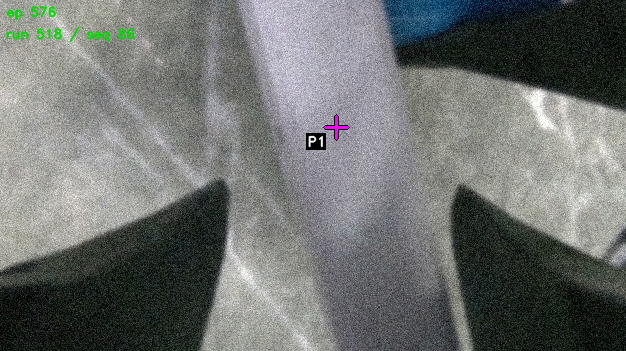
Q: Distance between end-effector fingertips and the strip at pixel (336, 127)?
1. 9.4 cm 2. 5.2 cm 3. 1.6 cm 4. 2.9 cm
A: 2
